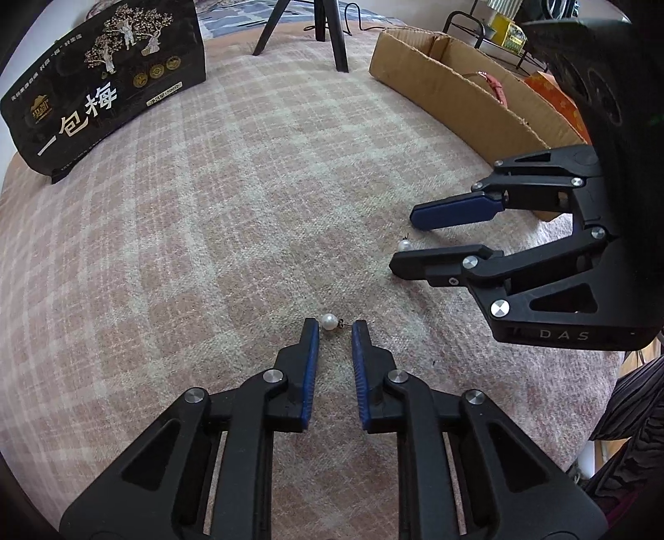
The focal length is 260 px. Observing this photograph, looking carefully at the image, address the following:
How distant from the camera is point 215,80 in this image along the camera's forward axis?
0.21 metres

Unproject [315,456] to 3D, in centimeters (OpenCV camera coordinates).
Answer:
(-0.9, 9.7, 10.0)

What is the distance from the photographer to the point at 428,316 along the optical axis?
0.13 m

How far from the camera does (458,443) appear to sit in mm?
57

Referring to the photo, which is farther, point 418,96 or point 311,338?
point 418,96

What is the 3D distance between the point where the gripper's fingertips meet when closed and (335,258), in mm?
38

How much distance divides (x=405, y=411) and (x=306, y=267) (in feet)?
0.30

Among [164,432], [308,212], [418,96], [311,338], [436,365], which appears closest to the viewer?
[164,432]

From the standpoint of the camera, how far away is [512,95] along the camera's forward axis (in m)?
0.23

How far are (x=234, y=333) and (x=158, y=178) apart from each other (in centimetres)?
13.1

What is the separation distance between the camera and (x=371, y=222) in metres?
0.15

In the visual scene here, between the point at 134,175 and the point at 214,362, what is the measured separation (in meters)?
0.16

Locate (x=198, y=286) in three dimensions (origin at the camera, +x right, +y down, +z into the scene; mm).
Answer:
(-74, 13, 126)

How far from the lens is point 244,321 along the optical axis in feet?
0.40

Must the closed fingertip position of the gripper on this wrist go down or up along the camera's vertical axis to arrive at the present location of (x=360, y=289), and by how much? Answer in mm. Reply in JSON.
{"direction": "up", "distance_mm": 20}

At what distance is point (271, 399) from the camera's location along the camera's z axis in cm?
7.0

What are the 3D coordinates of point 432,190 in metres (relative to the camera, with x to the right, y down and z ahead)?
(0.072, -0.052, 0.172)

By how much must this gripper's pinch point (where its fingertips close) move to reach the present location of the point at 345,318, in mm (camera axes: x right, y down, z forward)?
(7, -6, -1)

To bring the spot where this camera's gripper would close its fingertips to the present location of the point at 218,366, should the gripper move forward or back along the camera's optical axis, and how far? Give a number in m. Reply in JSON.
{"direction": "back", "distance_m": 0.019}

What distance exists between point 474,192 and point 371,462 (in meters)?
0.16

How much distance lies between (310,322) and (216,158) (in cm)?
13.7

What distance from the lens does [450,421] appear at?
0.06 m

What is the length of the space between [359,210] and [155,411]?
17.0cm

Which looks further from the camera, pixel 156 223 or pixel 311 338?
pixel 156 223

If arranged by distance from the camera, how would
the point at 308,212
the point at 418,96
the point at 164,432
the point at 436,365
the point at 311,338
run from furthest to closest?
the point at 418,96
the point at 308,212
the point at 436,365
the point at 311,338
the point at 164,432

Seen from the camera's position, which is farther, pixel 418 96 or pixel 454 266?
pixel 418 96

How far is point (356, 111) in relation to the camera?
202mm
